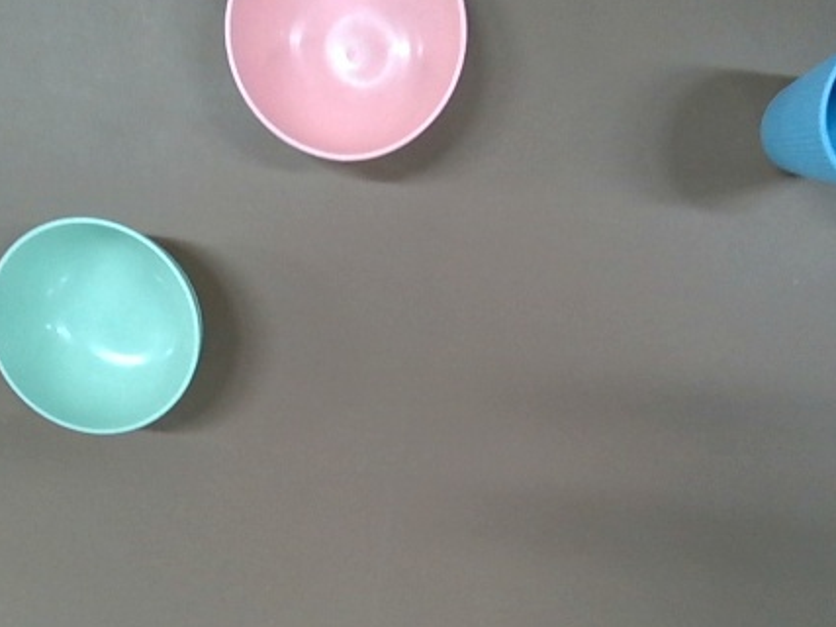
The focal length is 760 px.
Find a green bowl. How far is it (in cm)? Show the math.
Position in the image: (91, 310)
Edges: (47, 416), (138, 234)
Apparent size = √((138 − 47)² + (416 − 234)²) = 203 px
Physical size ≈ 13.2 cm
Depth = focal length × physical size ÷ apparent size = 760 × 13.2 ÷ 203 = 49.4 cm
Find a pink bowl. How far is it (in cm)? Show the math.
Position in the image: (347, 12)
Edges: (226, 35), (464, 35)
Apparent size = 464 − 226 = 238 px
Physical size ≈ 13.4 cm
Depth = focal length × physical size ÷ apparent size = 760 × 13.4 ÷ 238 = 42.8 cm
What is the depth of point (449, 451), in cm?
53.0
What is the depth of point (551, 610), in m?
0.554
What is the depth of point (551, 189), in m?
0.486
